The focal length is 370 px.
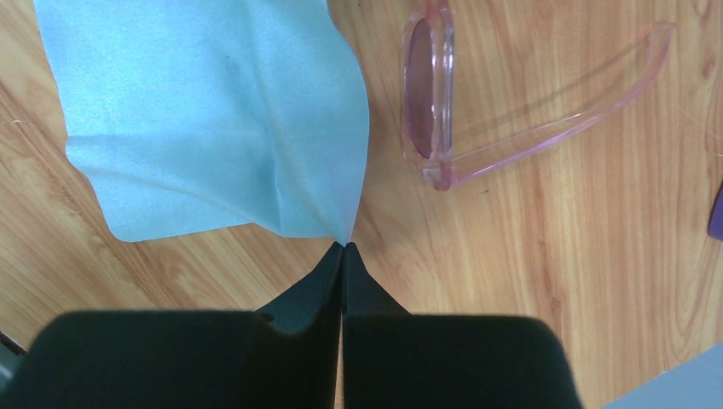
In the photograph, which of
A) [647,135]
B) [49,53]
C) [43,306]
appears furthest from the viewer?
[647,135]

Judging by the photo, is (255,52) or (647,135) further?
(647,135)

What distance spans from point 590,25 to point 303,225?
0.538 ft

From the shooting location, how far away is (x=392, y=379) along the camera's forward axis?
30 millimetres

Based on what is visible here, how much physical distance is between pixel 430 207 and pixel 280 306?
0.121 m

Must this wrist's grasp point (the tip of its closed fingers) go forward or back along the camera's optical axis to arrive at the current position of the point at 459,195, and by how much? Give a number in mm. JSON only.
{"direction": "forward", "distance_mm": 41}

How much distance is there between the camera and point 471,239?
20.4 cm

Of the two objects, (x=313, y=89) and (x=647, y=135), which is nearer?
(x=313, y=89)

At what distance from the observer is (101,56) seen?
12.7 centimetres

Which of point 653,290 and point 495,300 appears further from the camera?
point 653,290

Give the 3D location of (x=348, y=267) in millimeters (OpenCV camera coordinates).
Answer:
(-3, 20, 112)

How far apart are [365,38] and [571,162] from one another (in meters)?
0.134

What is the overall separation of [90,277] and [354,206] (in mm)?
119

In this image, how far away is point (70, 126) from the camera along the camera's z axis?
133 mm

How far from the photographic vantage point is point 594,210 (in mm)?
219

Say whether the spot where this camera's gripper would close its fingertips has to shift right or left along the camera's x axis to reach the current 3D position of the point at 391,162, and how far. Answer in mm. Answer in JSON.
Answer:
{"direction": "right", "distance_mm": 22}

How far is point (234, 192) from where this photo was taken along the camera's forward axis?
0.155 meters

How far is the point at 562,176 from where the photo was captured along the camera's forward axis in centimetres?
20.3

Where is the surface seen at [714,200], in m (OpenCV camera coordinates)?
(0.239, -0.001, 0.244)

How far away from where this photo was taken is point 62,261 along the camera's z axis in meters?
0.152

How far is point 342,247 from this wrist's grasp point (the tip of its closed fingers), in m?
0.014

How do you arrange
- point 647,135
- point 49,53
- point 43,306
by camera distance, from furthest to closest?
point 647,135 > point 43,306 > point 49,53

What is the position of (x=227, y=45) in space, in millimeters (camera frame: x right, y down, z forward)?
(-49, -59, 136)

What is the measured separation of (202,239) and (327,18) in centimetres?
10.7

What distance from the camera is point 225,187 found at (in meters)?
0.153

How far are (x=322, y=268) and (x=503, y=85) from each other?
12.5cm

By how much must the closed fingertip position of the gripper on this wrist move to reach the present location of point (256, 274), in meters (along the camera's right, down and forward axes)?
(-0.044, 0.016, 0.029)
